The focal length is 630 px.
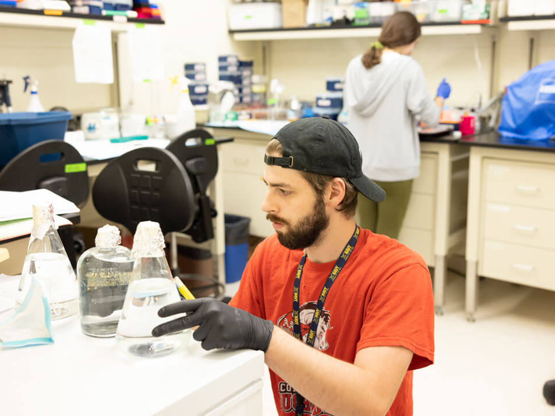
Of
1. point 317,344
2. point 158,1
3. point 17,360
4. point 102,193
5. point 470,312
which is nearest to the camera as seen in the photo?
point 17,360

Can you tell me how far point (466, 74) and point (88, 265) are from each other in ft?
10.6

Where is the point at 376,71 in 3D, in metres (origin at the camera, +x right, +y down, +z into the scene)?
(0.48, -0.66, 3.00)

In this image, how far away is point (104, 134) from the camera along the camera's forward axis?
3295 mm

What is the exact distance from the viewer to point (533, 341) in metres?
2.86

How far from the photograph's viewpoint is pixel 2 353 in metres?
0.96

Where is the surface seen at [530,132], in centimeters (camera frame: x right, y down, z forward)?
(123, -37, 300)

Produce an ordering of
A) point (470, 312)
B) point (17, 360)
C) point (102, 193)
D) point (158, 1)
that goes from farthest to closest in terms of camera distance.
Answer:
point (158, 1), point (470, 312), point (102, 193), point (17, 360)

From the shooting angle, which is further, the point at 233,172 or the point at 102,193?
the point at 233,172

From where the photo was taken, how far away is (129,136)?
341 cm

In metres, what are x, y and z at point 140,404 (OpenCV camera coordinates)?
(-0.17, 0.24, 0.79)

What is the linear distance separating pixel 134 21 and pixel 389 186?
164 cm

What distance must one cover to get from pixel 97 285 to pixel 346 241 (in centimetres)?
46

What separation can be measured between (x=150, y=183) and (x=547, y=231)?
178 centimetres

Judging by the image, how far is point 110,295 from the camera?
1023mm

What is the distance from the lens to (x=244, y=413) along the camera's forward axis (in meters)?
0.92

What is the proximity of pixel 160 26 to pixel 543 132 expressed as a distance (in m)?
2.35

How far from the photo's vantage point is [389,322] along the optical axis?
1028 mm

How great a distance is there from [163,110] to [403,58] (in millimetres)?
1732

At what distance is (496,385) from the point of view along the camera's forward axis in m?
2.48

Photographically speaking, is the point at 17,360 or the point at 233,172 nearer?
the point at 17,360

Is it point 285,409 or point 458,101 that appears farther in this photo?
point 458,101

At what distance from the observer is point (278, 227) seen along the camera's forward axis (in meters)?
1.15
